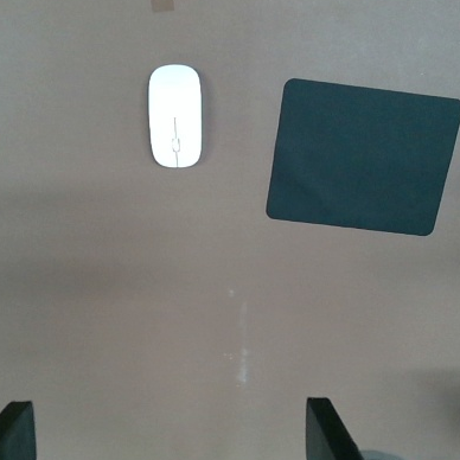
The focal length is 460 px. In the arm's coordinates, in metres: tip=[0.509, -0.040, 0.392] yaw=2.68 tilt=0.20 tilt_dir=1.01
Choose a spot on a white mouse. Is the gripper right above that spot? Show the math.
White mouse: pixel (176, 83)
Going straight down, the gripper lands at: (198, 191)
Gap right in the image: about -0.023 m
Gap up in the image: about 0.123 m
Image right, in the arm's axes = (cos(yaw), sin(yaw)) = (cos(2.68), sin(2.68)) = (-0.895, 0.445)
Image up, in the arm's axes = (-sin(yaw), cos(yaw)) = (-0.445, -0.895)
Move = gap right * image right + gap up * image up = -0.023 * (-0.895, 0.445) + 0.123 * (-0.445, -0.895) = (-0.034, -0.120) m
Goal = tip + move = (0.509, -0.040) + (-0.034, -0.120) = (0.475, -0.160) m
Length of the move = sqrt((-0.034)^2 + (-0.120)^2) = 0.125 m
Lined up (within 0.02 m)? 0.125 >= 0.02, so no
